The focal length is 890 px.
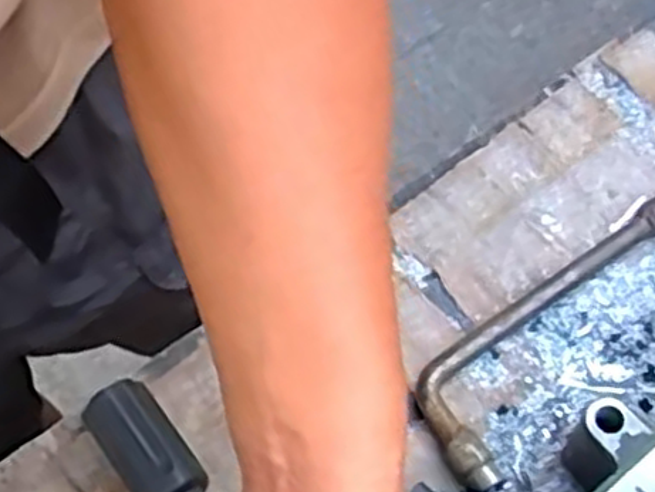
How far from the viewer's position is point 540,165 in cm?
62.6

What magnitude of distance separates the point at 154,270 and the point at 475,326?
243 millimetres

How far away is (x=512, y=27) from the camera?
5.267ft

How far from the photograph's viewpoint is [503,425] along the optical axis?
53.3 centimetres

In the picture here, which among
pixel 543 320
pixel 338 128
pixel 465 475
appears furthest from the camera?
pixel 543 320

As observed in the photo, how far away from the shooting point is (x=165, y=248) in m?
0.655

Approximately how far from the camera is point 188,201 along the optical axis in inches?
12.55

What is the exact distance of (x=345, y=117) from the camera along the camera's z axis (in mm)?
308

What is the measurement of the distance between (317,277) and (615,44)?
0.444 m

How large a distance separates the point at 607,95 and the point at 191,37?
0.431 m

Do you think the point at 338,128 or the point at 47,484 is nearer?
the point at 338,128

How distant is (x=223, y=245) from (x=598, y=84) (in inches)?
16.94

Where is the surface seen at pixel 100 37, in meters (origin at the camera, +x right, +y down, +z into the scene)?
(-0.125, -0.115, 0.518)

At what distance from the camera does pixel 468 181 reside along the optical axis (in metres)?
0.620

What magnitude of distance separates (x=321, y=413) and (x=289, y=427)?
0.53 inches

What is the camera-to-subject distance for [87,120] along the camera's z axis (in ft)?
1.798

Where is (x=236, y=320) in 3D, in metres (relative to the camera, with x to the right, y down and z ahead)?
(-0.031, 0.027, 0.317)

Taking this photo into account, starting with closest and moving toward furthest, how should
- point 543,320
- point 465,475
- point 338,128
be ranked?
1. point 338,128
2. point 465,475
3. point 543,320

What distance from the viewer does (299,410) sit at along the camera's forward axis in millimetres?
308

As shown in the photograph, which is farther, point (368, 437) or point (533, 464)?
point (533, 464)

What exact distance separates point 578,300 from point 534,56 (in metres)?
1.082

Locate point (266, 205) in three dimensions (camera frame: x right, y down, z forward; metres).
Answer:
(-0.020, -0.013, 0.303)

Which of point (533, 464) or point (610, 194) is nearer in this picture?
point (533, 464)
